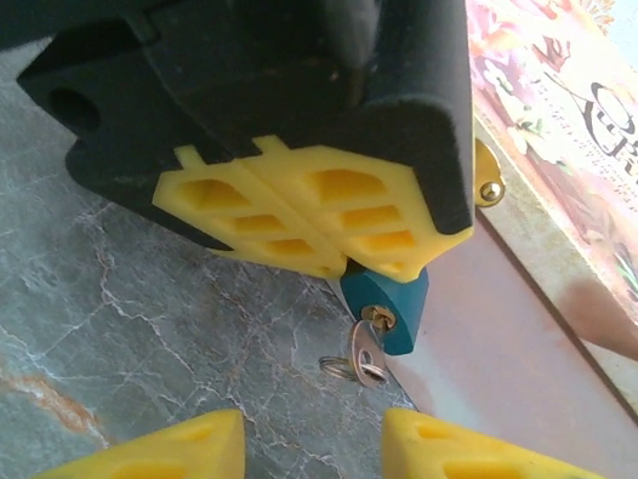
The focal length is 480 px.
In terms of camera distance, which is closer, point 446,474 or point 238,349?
point 446,474

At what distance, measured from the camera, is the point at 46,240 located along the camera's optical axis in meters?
0.131

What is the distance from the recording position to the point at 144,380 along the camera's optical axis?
0.419 ft

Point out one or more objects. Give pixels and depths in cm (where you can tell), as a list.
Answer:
- small silver key [365,361]: 10.3 cm
- thin wire ring [336,368]

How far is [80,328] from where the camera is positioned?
0.125 m

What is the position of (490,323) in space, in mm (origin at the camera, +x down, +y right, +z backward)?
(25, 50, -139)

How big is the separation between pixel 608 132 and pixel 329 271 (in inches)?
5.23

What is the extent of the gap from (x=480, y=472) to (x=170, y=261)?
10.9cm

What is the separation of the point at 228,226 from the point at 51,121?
106mm

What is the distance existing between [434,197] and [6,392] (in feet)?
0.360

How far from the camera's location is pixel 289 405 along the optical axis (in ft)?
0.485

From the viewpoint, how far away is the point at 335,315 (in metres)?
0.174

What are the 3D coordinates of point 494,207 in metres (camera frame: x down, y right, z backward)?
(-0.008, 0.045, -0.123)

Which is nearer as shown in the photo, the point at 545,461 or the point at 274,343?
the point at 545,461

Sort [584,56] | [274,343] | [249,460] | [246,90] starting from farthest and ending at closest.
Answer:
1. [584,56]
2. [274,343]
3. [249,460]
4. [246,90]

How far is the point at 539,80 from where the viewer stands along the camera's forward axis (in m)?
0.156

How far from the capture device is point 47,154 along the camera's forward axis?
0.143m

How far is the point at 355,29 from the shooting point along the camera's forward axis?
3.8 cm
